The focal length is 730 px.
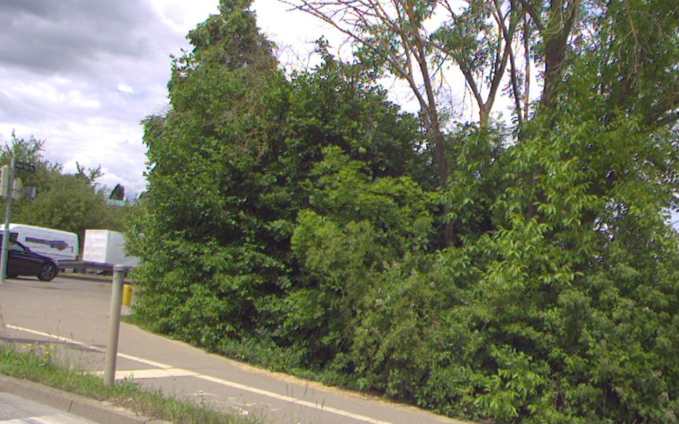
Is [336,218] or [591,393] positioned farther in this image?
[336,218]

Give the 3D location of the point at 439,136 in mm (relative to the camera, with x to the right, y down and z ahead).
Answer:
(1974, -1414, 14387)

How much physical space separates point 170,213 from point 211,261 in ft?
7.50

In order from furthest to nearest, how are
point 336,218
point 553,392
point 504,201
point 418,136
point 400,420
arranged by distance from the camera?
point 418,136, point 504,201, point 336,218, point 553,392, point 400,420

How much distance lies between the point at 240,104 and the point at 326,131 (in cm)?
161

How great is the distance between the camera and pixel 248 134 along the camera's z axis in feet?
51.0

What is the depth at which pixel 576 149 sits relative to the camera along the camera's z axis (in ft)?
36.5

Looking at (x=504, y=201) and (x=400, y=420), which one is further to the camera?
(x=504, y=201)

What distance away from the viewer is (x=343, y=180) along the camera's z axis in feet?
38.7

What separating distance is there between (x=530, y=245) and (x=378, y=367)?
9.63ft

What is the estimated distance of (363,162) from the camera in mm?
14145

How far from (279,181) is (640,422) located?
8.13 metres

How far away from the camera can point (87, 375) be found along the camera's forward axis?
840cm

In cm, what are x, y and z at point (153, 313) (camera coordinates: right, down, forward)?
(-372, 198, 1500)

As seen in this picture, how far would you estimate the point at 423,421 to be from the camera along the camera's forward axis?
30.8 ft

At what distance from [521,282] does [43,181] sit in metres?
43.6

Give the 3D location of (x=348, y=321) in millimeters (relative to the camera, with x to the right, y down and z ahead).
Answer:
(148, 1603, 11123)

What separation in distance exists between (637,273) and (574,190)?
4.64 ft

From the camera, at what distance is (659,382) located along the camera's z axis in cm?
948

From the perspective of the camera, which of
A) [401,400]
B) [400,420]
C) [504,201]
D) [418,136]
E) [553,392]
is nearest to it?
[400,420]

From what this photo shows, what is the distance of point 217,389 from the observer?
9.63 meters

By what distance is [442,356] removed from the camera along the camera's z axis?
1047 cm

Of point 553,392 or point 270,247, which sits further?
point 270,247
